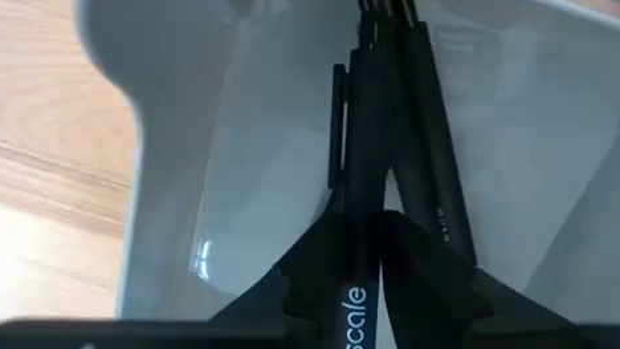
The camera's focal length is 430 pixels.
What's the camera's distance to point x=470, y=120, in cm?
12.7 cm.
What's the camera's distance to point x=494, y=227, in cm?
14.1 cm.
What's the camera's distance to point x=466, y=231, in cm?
12.5 cm.
